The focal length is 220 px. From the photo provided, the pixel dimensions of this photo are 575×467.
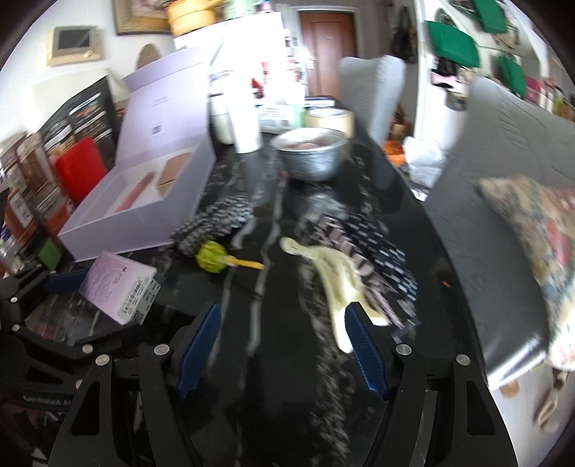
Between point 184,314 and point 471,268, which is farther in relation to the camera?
point 471,268

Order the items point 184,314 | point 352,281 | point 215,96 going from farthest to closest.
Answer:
point 215,96 → point 184,314 → point 352,281

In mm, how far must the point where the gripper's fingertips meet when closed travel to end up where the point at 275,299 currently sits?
43

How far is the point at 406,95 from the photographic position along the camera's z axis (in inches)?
59.07

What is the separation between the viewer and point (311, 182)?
0.929ft

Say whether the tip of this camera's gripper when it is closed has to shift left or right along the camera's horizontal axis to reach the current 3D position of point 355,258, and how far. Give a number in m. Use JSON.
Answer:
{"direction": "right", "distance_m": 0.052}

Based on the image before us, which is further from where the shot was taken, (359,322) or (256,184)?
(256,184)

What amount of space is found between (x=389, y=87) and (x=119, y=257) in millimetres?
579

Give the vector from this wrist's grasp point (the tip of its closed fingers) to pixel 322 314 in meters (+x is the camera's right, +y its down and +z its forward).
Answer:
(0.029, 0.015, 0.028)

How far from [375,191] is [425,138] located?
1832 mm

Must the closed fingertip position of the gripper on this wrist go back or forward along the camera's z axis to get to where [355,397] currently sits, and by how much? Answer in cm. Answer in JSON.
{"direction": "back", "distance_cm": 1.8}

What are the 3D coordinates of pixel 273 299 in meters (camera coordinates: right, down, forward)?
(-0.007, 0.043, 0.171)

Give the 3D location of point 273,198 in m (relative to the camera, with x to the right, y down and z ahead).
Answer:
(-0.011, -0.058, 0.268)

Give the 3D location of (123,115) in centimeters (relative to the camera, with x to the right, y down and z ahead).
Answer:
(-47.4, -38.9, 44.7)

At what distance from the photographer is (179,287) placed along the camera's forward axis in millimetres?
189

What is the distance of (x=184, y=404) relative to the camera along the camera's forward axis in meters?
0.115

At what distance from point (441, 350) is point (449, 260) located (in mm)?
94

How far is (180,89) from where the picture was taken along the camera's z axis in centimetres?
34.9

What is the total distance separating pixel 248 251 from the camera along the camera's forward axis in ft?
0.690

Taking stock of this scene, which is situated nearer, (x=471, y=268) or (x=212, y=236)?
(x=212, y=236)

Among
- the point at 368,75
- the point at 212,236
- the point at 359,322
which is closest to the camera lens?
the point at 359,322

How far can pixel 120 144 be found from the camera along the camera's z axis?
348 mm

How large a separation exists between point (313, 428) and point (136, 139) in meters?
0.524

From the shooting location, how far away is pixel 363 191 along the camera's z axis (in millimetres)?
259

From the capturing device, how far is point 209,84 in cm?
34.7

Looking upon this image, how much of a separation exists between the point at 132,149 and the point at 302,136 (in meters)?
0.342

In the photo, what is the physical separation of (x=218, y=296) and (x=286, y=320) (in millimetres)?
62
